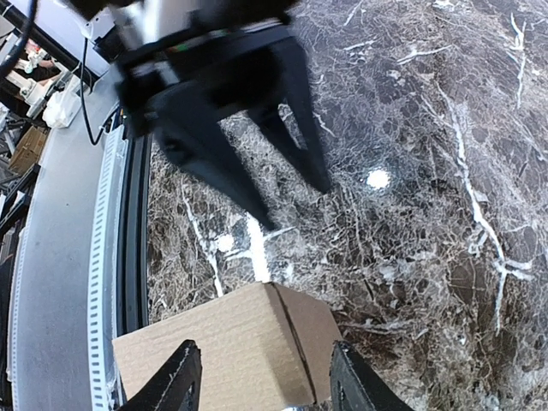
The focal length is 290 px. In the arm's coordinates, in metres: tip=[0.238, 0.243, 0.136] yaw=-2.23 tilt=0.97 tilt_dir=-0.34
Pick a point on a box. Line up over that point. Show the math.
Box: pixel (265, 337)
Where the gripper would land: (288, 352)
Error right in the image ≈ -0.009 m
Error up in the image ≈ 0.007 m
Image right, in the arm's axes = (cos(yaw), sin(yaw)) = (cos(-2.23), sin(-2.23)) = (-0.612, -0.790)
Image up, in the arm's axes = (-sin(yaw), cos(yaw)) = (0.790, -0.612)
Move = error right × image right + error up × image up = -0.009 × (-0.612, -0.790) + 0.007 × (0.790, -0.612) = (0.011, 0.003) m
Target = tip + move = (0.238, 0.243) + (0.011, 0.003) = (0.249, 0.246) m
Length of the move = √(0.011² + 0.003²) = 0.011 m
Lined up already (within 0.02 m)? 0.011 < 0.02, so yes
